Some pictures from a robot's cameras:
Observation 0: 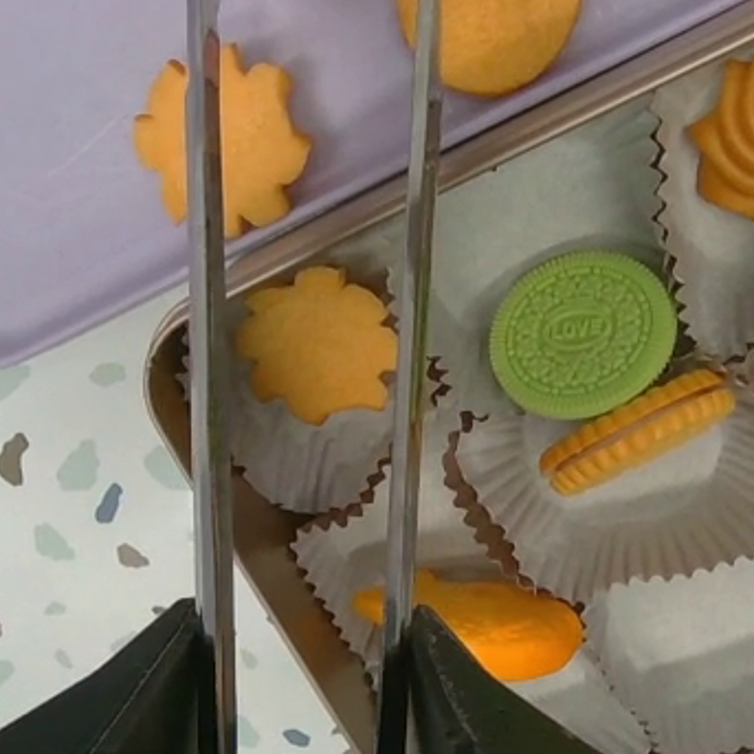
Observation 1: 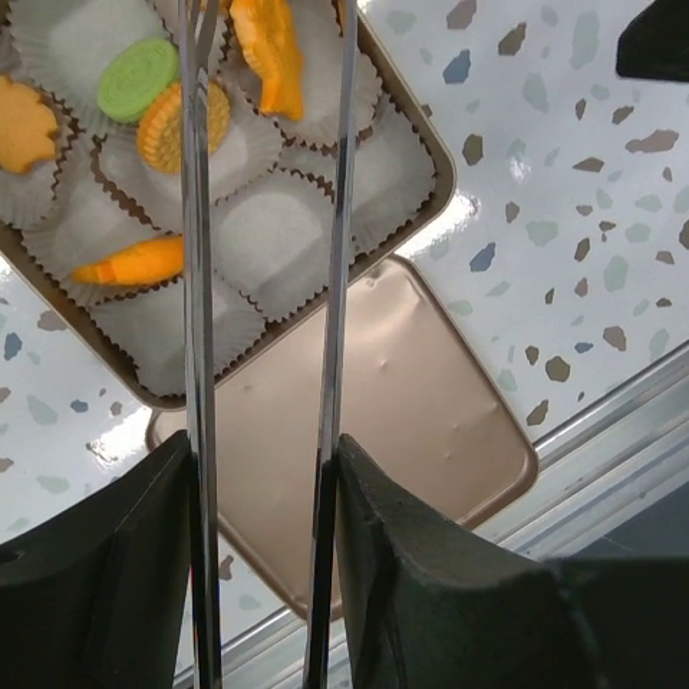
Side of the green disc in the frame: left.
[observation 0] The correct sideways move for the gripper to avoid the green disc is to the left.
